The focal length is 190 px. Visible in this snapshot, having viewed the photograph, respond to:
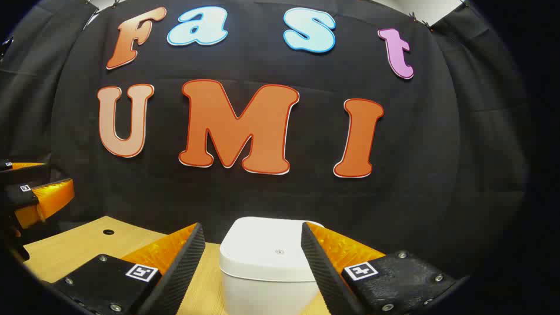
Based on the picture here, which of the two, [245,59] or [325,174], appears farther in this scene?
[325,174]

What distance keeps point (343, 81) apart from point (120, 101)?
31.37 inches

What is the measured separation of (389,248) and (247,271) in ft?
2.296

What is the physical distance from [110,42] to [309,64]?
0.844m

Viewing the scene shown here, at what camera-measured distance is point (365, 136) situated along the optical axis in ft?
1.962

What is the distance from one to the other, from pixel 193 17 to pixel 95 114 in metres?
0.595

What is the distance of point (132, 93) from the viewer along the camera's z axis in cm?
47.1

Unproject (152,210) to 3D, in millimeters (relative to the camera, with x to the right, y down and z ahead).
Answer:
(-482, 248, 587)

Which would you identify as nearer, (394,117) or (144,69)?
(144,69)

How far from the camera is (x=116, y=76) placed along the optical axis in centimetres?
44.5

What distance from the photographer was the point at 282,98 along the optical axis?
21.14 inches

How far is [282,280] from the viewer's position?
22.5 cm

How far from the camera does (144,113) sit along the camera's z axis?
1.635 feet

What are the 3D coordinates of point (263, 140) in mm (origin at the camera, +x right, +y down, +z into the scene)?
(-48, -57, 563)

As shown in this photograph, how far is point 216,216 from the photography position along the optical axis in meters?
0.618

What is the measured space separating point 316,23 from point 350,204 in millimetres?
758

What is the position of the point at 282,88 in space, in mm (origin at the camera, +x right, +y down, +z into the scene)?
(13, -232, 531)

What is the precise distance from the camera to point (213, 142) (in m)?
0.551

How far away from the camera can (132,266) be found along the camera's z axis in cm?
5.6

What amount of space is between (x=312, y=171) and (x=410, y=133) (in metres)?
0.450
